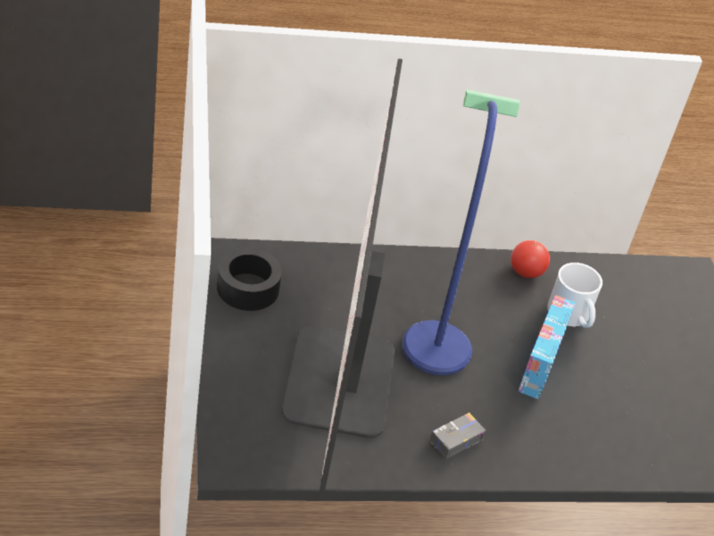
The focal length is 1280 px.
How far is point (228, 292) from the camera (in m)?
2.228
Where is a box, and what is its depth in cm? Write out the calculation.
Location: (546, 347)
Edges: (528, 394), (565, 298)
Size in the image = sqrt((565 - 528)^2 + (394 - 298)^2) = 103 px
True size ≈ 18.6 cm
Depth = focal length * true size / size in the image = 1280 * 18.6 / 103 = 231.1 cm
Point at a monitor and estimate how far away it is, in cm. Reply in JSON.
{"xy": [328, 343], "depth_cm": 220.2}
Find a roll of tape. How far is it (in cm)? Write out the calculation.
Location: (249, 292)
Edges: (218, 274), (279, 283)
Size in the image = sqrt((279 - 218)^2 + (283 - 274)^2) = 62 px
True size ≈ 10.7 cm
Depth = focal length * true size / size in the image = 1280 * 10.7 / 62 = 220.9 cm
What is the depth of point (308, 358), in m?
2.169
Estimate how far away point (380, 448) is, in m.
2.063
